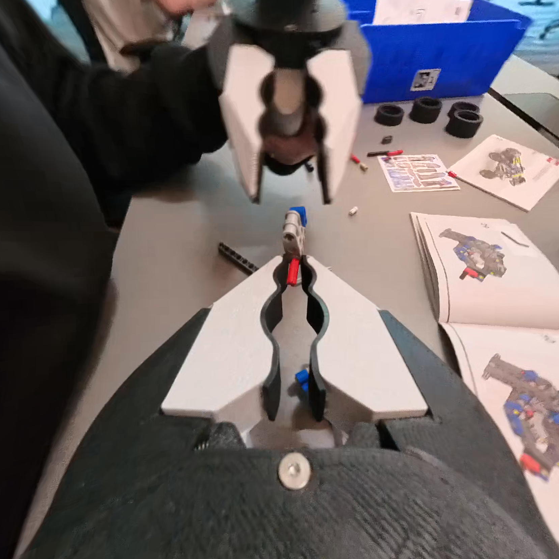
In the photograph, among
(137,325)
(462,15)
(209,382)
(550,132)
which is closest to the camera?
(209,382)

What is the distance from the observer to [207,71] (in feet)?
0.828

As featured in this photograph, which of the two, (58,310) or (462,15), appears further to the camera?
(462,15)

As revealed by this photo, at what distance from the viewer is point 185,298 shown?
9.53 inches

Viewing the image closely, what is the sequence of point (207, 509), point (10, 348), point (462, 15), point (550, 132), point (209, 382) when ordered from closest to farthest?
1. point (207, 509)
2. point (209, 382)
3. point (10, 348)
4. point (550, 132)
5. point (462, 15)

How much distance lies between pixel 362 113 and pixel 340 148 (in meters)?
0.376

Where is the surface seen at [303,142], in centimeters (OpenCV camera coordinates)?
(2.0, -11.1, 22.0)

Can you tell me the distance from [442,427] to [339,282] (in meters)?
0.060

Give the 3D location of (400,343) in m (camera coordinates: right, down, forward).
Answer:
(0.037, 0.019, 0.080)

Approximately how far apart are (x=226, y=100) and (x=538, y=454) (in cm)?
27.9

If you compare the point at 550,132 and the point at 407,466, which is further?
the point at 550,132

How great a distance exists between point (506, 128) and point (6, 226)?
59.7 cm

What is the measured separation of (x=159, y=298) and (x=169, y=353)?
0.179 meters

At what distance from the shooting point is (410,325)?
21.9cm

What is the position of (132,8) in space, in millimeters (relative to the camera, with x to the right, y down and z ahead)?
(-460, -852, 892)

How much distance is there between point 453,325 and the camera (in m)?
0.213

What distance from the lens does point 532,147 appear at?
37.2 centimetres

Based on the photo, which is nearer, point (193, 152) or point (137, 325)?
point (137, 325)

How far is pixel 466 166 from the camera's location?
1.134ft

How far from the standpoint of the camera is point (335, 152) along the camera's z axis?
140mm

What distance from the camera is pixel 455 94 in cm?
46.8

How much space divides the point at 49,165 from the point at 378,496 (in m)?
0.257

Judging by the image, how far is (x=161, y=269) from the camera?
0.858ft
